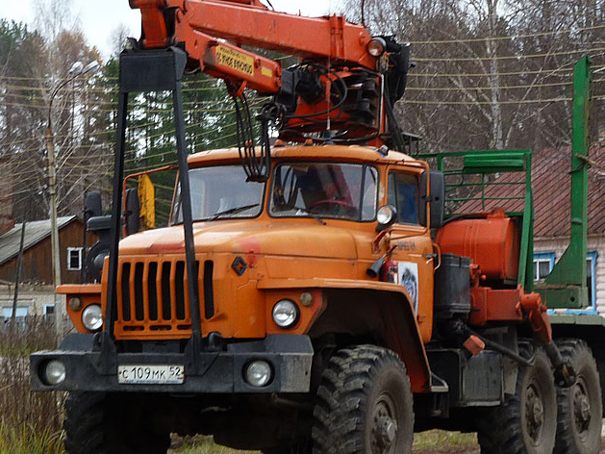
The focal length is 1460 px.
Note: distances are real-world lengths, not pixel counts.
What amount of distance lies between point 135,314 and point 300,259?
50.6 inches

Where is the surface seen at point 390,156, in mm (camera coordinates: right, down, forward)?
(735, -594, 12240)

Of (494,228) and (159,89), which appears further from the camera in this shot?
(494,228)

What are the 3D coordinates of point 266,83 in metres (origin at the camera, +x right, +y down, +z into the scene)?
(-0.29, -1.17, 11.82)

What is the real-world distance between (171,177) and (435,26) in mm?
25558

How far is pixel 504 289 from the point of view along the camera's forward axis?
1353cm

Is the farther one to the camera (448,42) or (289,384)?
(448,42)

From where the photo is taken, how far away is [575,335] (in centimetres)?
1568

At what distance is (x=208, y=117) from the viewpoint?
40.8 meters

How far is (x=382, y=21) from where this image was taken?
128 feet

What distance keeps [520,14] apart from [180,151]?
1054 inches

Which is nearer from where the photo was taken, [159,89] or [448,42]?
[159,89]

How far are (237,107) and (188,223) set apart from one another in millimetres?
1712

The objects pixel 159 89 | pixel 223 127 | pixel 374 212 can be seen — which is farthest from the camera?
pixel 223 127

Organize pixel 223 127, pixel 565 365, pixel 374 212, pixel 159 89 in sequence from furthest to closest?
pixel 223 127
pixel 565 365
pixel 374 212
pixel 159 89

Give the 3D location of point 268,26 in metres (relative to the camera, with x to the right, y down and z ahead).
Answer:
(-0.27, -1.62, 11.79)

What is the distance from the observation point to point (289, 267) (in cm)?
1073

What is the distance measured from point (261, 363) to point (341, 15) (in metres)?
3.91

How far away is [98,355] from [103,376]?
16 centimetres

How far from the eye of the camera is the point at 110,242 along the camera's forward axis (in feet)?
35.7

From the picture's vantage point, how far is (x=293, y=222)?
1152 cm

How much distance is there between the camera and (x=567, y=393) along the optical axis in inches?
574

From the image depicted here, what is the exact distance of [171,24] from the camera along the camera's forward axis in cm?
1033
